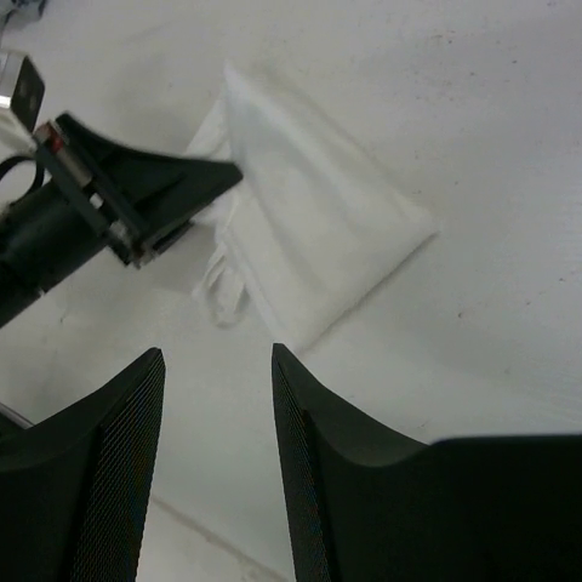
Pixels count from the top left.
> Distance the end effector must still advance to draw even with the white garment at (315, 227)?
143 millimetres.
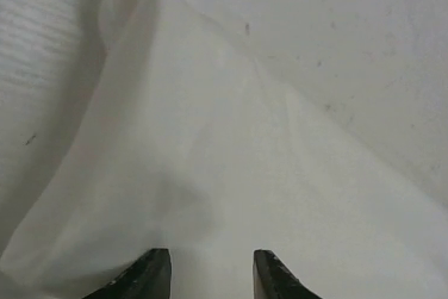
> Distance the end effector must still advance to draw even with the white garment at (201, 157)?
37 millimetres.
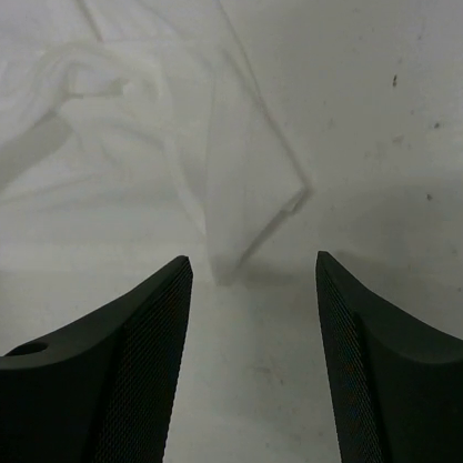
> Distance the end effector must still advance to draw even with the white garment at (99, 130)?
95 millimetres.
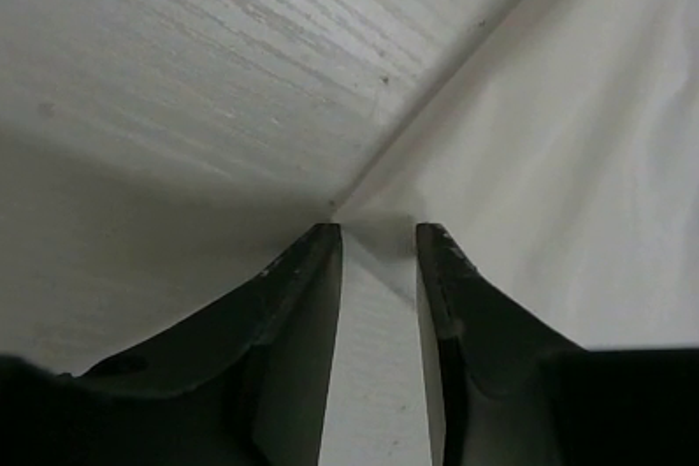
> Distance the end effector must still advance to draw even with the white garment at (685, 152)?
61 millimetres.
